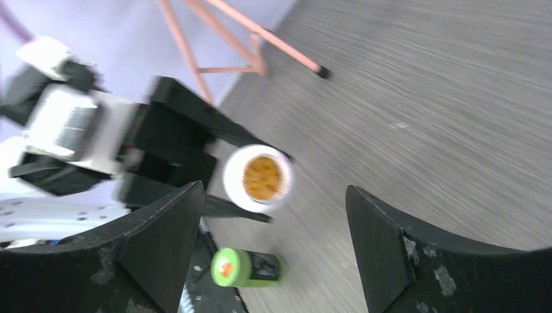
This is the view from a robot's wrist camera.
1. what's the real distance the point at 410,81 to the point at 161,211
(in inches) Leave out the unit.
16.8
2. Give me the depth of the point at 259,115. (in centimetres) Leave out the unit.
61.4
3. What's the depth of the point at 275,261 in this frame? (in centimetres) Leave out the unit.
43.2
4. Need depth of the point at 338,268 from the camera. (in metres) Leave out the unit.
0.393
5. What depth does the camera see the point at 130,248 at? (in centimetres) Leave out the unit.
7.9
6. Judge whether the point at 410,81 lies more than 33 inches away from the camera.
no
